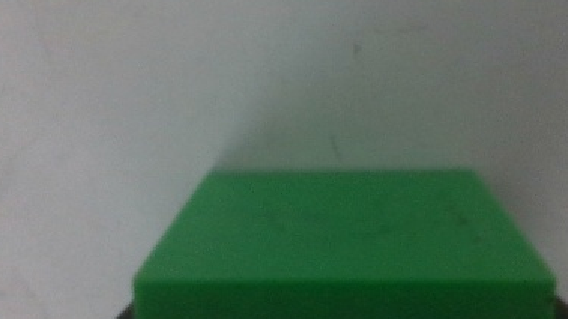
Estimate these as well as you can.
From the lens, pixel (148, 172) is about 13.0 cm away.
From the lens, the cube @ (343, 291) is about 8.5 cm away.
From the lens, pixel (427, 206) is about 11.0 cm away.
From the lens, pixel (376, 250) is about 9.4 cm away.
